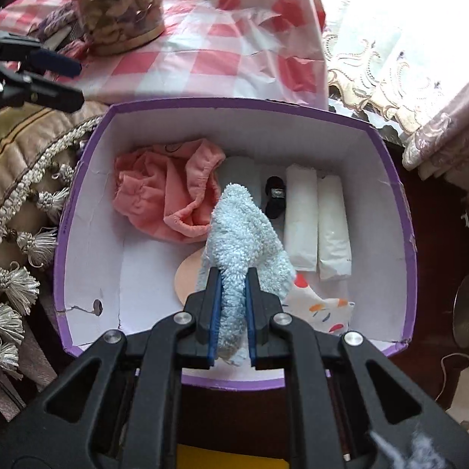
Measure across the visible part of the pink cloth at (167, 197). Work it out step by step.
Real span ≈ 11.5 cm
Opposite edges: (166, 240), (170, 144)
Span in the image = √((170 - 166)² + (240 - 144)²) = 96 px
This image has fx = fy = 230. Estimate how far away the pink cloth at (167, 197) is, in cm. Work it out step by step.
Distance from the camera = focal length × real span / span in the image = 230 × 11.5 / 96 = 27.6 cm
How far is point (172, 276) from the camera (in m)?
0.263
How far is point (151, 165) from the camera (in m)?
0.261
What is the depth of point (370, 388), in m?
0.042
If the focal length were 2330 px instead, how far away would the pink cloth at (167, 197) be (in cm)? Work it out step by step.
Distance from the camera = focal length × real span / span in the image = 2330 × 11.5 / 96 = 279.1 cm
